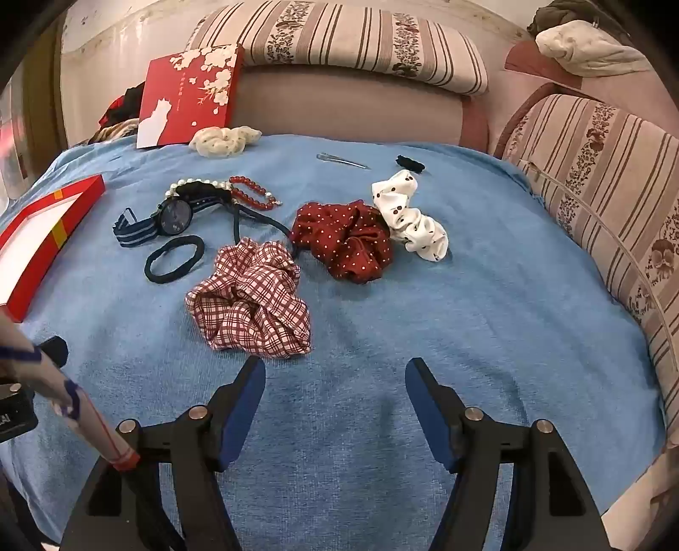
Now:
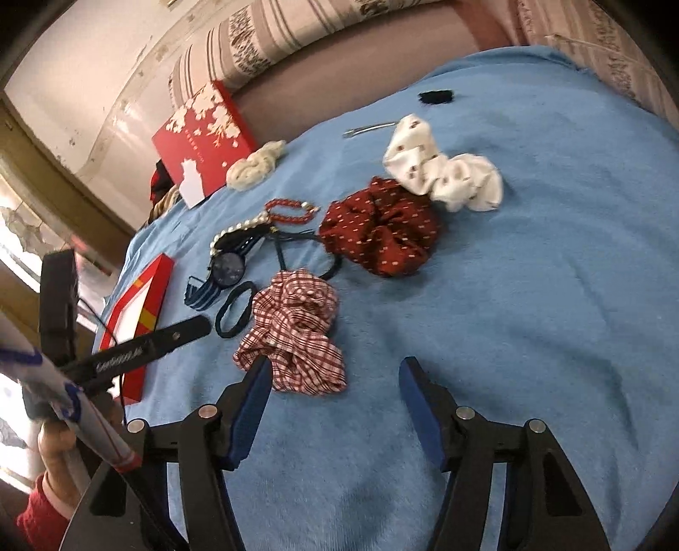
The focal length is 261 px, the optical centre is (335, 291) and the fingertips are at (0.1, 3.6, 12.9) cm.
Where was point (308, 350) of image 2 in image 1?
[287, 308]
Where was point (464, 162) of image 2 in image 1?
[431, 220]
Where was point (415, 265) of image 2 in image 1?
[373, 277]
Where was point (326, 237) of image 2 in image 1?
[301, 226]
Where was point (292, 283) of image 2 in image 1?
[271, 249]
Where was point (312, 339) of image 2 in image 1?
[293, 299]
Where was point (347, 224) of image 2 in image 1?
[328, 224]
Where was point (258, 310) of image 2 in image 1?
[225, 261]
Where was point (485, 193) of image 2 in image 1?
[436, 248]
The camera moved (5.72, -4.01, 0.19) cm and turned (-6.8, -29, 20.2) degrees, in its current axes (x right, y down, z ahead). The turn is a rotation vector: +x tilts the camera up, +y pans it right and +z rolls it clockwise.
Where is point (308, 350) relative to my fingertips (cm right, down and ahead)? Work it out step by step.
Match in image 1: (287, 308)
Lens distortion: small
Without the rotation = (287, 308) rotated by (6.8, 29, -20.2) degrees = (424, 269)
Shift in x = 424 - 308 = 116 px
Pixels from centre = 424 - 335 = 89 px
Depth = (focal length * move right - pixels from centre * move ahead) / shift = (261 * 5.72 - 89 * 0.19) / 116 = (1492.92 - 16.91) / 116 = 1476.01 / 116 = 12.7 cm
Right of the camera = (x - centre x) * depth / focal length = (308 - 335) * 12.7 / 261 = -1.3 cm
Down from the camera = (y - centre y) * depth / focal length = (350 - 291) * 12.7 / 261 = 2.9 cm
From the fingertips = (right, down, depth) - fingertips = (-1.3, 2.9, 12.7) - (0.1, 3.6, 12.9) = (-1.4, -0.7, -0.2) cm
Would the fingertips close on that exact spot? yes
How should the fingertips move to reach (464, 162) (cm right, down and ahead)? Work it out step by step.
Match in image 1: (431, 220)
Lens distortion: too large to triangulate
Depth by eye ~ 13.4 cm
Right of the camera ~ 8.1 cm
Down from the camera ~ -8.1 cm
From the fingertips = (right, down, depth) - fingertips = (8.1, -8.1, 13.4) - (0.1, 3.6, 12.9) = (8.0, -11.7, 0.5) cm
Would the fingertips close on that exact spot? no
